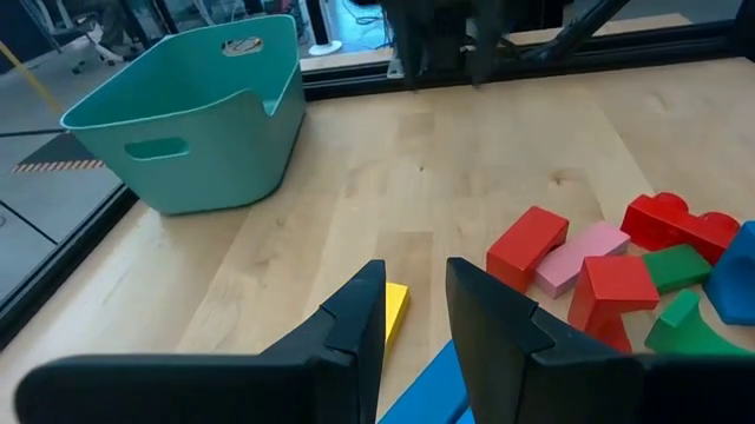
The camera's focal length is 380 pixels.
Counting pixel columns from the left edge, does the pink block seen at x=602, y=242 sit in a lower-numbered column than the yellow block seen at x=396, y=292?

No.

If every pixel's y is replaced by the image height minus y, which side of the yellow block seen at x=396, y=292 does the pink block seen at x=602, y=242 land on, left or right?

Right.

